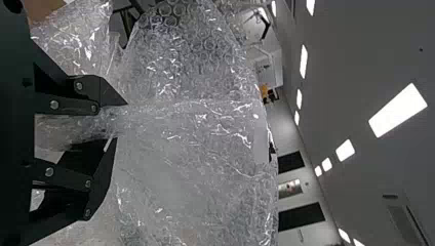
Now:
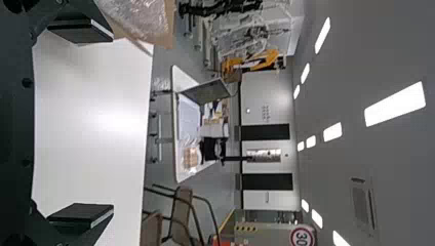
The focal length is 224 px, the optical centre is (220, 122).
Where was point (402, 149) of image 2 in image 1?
[423, 153]
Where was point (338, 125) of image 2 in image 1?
[347, 142]
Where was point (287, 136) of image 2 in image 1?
[301, 164]
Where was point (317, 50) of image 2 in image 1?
[303, 75]
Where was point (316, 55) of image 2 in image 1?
[304, 80]
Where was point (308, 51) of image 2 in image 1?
[295, 79]
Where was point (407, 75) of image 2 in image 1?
[397, 79]
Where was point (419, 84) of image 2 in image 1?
[411, 86]
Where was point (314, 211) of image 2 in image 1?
[356, 241]
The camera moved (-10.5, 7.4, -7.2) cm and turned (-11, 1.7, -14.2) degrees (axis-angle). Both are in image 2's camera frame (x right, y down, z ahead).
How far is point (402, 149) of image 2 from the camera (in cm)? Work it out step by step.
Same point in image 1: (423, 153)
Lens distortion: small
With the camera's turn undone = (423, 153) rotated by (11, -1.7, 14.2) degrees = (398, 155)
Shift in y = 155 − 149 = 6 px, too small to triangulate
Depth by eye ≈ 255.2 cm
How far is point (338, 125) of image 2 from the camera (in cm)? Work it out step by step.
Same point in image 1: (347, 142)
Lens distortion: small
With the camera's turn undone = (347, 142) rotated by (11, -1.7, 14.2) degrees = (334, 128)
Shift in x = 334 − 338 = -4 px, too small to triangulate
Depth by eye ≈ 447.5 cm
